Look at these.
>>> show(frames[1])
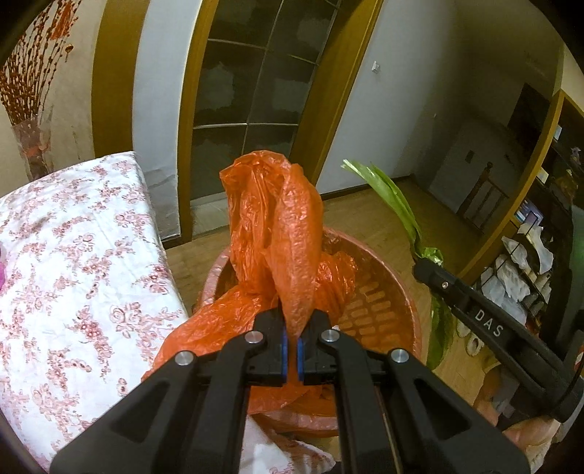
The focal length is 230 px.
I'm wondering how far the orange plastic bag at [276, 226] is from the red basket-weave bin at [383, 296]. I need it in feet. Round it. 1 foot
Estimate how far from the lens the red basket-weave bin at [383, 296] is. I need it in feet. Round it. 1 foot
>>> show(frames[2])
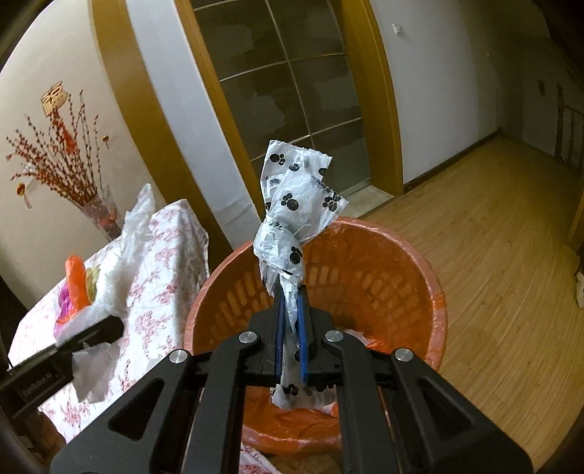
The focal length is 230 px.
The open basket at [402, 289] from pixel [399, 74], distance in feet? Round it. 5 feet
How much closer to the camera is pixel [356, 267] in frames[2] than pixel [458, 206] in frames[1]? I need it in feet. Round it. 9 feet
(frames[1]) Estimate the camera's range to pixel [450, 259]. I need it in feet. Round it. 6 feet
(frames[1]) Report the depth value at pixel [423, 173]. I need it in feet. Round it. 11 feet
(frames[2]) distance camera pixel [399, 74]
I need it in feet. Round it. 3 feet
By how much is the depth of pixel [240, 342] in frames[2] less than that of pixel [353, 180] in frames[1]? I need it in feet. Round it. 7 feet
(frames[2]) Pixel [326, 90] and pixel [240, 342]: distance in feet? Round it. 5 feet
